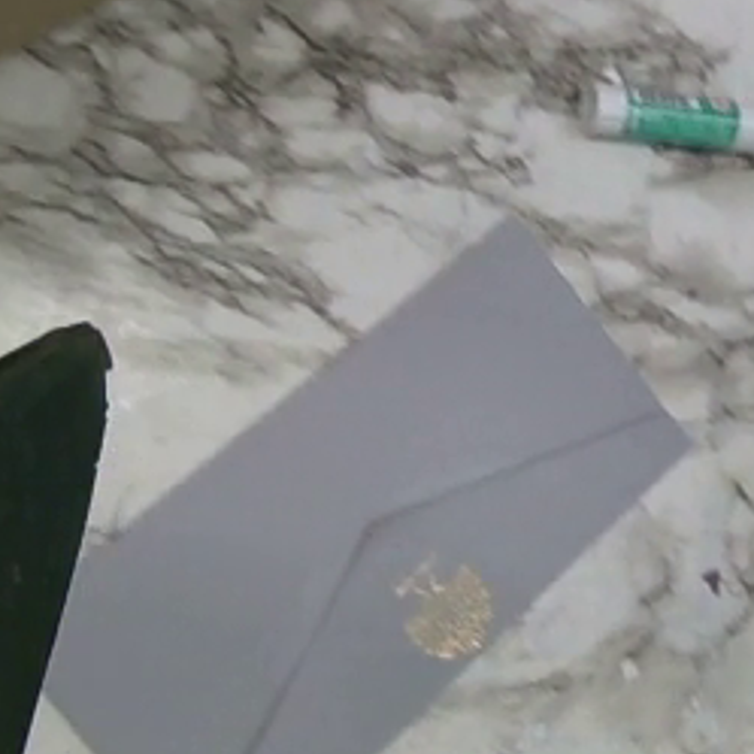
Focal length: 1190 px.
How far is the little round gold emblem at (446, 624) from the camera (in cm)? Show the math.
True size ≈ 2.7 cm
Opposite edges: (446, 576), (446, 658)
Size in pixels = 658 − 576 = 82 px
Depth = focal length × true size ÷ size in pixels = 1190 × 2.7 ÷ 82 = 39.2 cm
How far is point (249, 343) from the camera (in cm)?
40.5
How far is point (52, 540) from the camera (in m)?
0.130
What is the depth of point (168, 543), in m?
0.383
